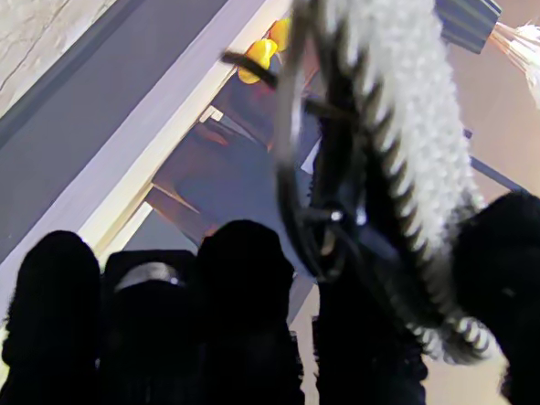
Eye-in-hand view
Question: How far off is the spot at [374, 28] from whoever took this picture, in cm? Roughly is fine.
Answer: 8 centimetres

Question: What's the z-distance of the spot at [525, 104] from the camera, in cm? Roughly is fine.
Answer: 54 centimetres

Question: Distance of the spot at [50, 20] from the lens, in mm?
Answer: 408 millimetres

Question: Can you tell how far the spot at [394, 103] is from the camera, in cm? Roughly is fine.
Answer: 8 centimetres

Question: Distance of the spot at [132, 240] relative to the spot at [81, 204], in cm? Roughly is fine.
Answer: 5 centimetres

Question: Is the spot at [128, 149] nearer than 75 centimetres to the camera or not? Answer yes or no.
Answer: yes

